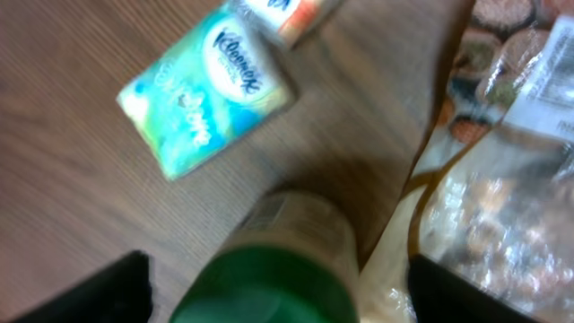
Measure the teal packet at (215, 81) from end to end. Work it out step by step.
Physical span ~ 7.4 cm
Opposite edges: (140, 133), (264, 49)
Span in the image = sqrt((264 - 140)**2 + (133 - 49)**2) = 150 px
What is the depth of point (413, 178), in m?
0.147
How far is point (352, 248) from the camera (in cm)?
14.4
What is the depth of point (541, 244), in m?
0.121
